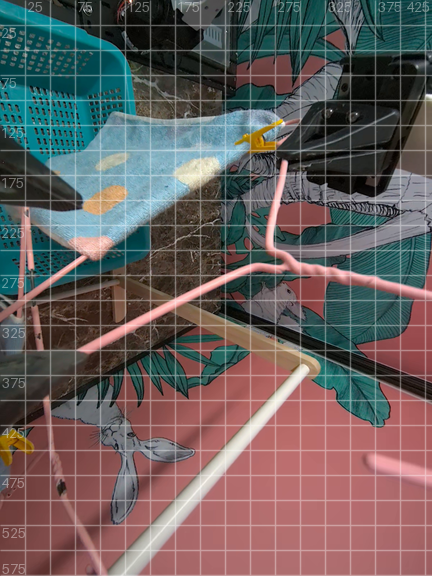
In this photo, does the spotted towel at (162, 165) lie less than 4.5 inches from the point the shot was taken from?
no

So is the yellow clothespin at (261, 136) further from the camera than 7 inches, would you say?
yes

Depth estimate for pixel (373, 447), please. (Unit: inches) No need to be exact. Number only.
21

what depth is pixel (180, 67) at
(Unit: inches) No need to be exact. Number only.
21

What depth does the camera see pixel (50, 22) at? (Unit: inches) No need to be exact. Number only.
11

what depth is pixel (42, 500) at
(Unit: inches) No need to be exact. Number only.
17

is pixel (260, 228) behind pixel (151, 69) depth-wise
yes

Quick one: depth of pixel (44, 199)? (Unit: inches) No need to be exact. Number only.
3

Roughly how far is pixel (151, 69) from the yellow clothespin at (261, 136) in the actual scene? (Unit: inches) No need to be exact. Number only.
18

